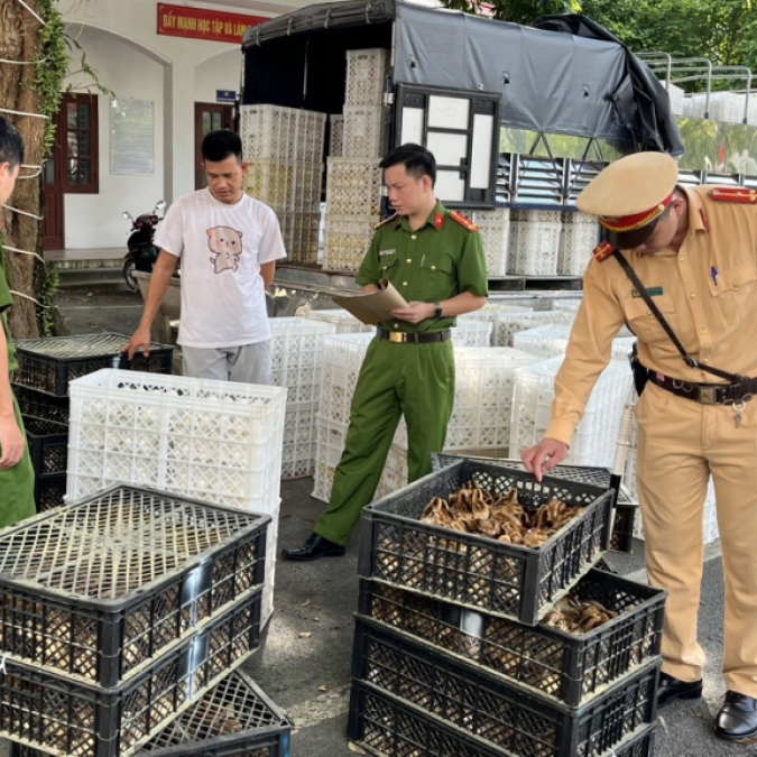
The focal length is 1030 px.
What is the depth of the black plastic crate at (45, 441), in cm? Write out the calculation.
Edges: (42, 419), (42, 476)
True size ≈ 27.5 cm
Size in the image = 476 - 419 = 57 px
Distance from the camera = focal length * true size / size in the image = 1030 * 27.5 / 57 = 496.9 cm
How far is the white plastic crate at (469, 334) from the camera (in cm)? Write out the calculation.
Edges: (451, 330), (493, 330)
True size ≈ 26.2 cm
Size in the image = 493 - 451 = 42 px
Distance from the camera = focal length * true size / size in the image = 1030 * 26.2 / 42 = 642.5 cm
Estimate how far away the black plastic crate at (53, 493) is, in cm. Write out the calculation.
Edges: (40, 475), (40, 512)
True size ≈ 18.3 cm
Size in the image = 512 - 475 = 37 px
Distance from the camera = focal length * true size / size in the image = 1030 * 18.3 / 37 = 509.4 cm
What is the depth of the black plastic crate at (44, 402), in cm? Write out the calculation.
Edges: (17, 399), (69, 410)
True size ≈ 26.1 cm
Size in the image = sqrt((69 - 17)^2 + (410 - 399)^2) = 53 px
Distance from the camera = focal length * true size / size in the image = 1030 * 26.1 / 53 = 507.2 cm
